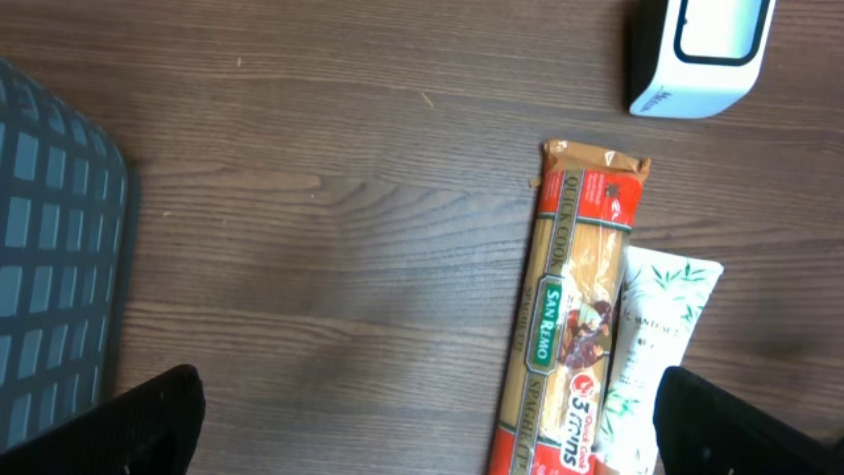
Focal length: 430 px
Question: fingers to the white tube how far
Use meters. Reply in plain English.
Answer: The fingertips are 0.337 meters from the white tube.

